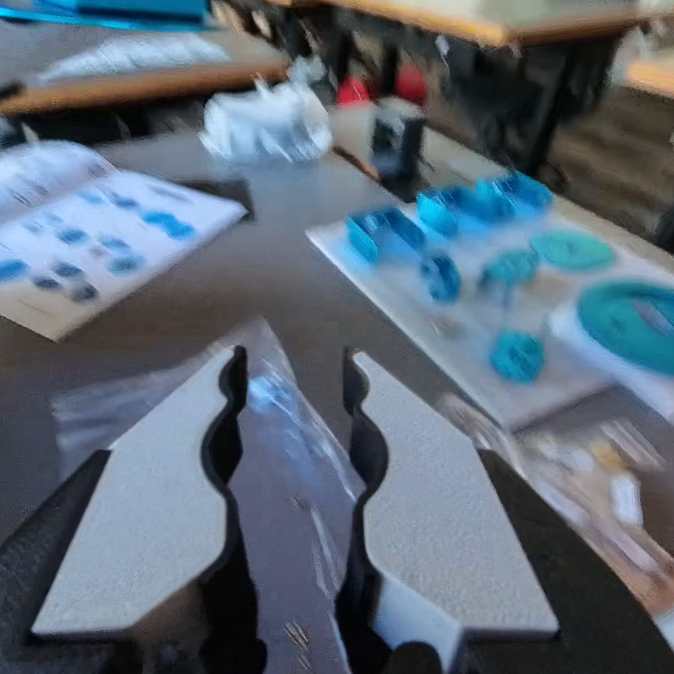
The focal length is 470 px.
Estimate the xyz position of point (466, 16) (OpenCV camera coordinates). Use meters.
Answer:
(0.372, -0.933, 1.599)

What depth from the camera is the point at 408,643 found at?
0.183 ft

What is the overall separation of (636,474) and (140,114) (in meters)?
1.23

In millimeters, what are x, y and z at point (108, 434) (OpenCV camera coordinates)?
(-165, 71, 318)

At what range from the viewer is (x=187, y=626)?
0.06m

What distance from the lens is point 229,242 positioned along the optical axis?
533mm

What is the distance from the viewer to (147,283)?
0.47 m

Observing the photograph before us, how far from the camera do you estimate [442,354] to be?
0.40m

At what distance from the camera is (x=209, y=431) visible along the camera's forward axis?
0.310 feet

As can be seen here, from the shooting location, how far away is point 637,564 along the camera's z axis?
0.844ft

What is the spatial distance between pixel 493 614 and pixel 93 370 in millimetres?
379

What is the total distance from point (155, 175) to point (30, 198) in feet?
0.53

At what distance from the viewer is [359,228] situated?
19.51 inches

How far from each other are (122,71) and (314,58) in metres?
2.17

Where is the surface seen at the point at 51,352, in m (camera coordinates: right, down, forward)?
(-0.244, 0.015, 0.384)

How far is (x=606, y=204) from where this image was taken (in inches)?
93.42
